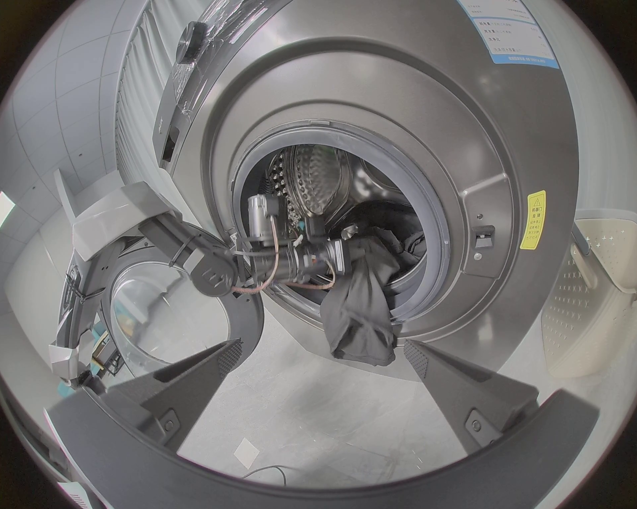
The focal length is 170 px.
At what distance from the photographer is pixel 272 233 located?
0.703 ft

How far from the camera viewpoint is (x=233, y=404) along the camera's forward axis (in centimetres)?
52.9

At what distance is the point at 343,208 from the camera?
49.1 cm

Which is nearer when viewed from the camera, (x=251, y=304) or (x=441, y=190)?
(x=441, y=190)

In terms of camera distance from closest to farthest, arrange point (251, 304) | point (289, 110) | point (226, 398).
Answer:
1. point (289, 110)
2. point (251, 304)
3. point (226, 398)

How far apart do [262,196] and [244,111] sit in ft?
0.343

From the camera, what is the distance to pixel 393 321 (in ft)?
0.848

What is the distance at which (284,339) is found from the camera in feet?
2.428

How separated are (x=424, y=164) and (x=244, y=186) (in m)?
0.217

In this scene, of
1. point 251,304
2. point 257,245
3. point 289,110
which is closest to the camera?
point 289,110

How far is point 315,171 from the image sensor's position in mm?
470

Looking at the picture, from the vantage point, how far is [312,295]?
1.193 feet

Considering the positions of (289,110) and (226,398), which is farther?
(226,398)

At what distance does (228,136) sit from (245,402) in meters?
0.836

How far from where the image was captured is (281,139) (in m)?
0.150

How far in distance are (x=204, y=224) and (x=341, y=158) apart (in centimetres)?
36.9

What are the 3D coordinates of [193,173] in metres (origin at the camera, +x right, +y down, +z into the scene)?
(-0.223, -0.145, 0.250)

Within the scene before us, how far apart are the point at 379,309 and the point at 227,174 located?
316mm

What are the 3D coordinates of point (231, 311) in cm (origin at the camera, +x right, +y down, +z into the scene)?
(-19.1, 12.4, 34.4)

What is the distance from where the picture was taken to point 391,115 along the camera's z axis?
0.103 meters

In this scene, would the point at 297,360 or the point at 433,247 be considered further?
the point at 297,360

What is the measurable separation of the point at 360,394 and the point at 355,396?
0.057 feet

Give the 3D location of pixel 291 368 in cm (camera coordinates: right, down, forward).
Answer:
(-10.6, 44.6, 59.8)
